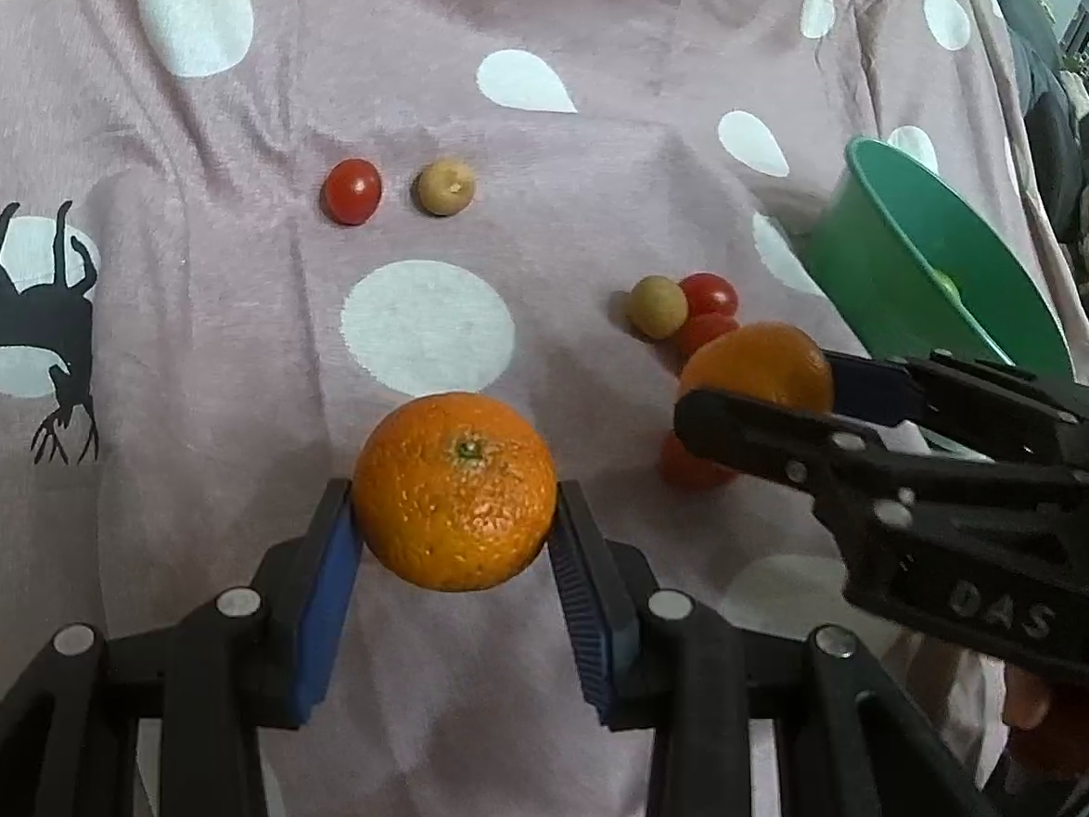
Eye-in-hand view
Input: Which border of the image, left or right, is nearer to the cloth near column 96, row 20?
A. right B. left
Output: B.
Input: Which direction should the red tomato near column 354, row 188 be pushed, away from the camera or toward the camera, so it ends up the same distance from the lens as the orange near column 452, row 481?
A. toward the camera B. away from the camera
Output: A.
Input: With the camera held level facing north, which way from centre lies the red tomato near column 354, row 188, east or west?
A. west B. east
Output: A.
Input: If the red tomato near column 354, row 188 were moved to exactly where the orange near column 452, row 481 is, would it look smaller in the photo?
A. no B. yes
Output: A.
